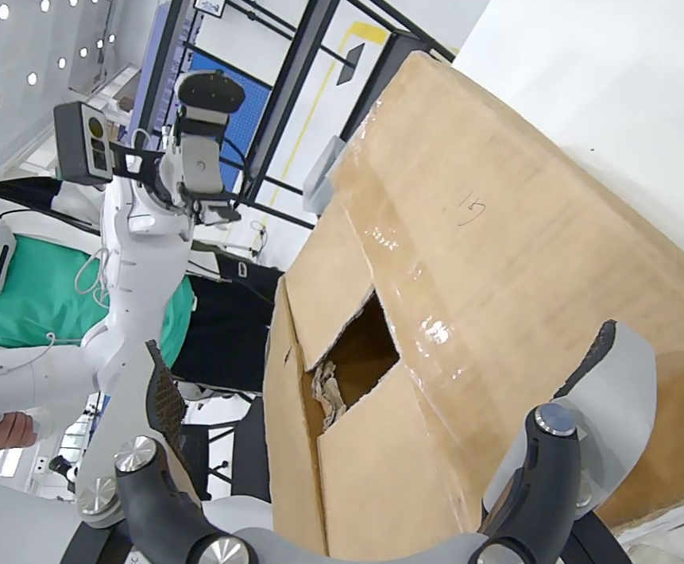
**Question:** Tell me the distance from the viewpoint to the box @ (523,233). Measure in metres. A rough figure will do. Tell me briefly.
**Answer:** The camera is separated from the box @ (523,233) by 0.16 metres.

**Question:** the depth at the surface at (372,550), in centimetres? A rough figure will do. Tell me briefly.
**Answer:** The surface at (372,550) is at a depth of 20 centimetres.

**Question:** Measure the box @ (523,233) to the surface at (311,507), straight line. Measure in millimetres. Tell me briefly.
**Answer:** distance from the box @ (523,233) to the surface at (311,507) is roughly 222 millimetres

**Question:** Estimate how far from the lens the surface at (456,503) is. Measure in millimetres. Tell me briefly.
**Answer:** In camera coordinates, the surface at (456,503) has a depth of 156 millimetres.

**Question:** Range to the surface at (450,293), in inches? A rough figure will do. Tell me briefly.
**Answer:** The surface at (450,293) is at a depth of 7 inches.

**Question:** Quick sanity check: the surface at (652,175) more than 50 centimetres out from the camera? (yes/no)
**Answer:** No

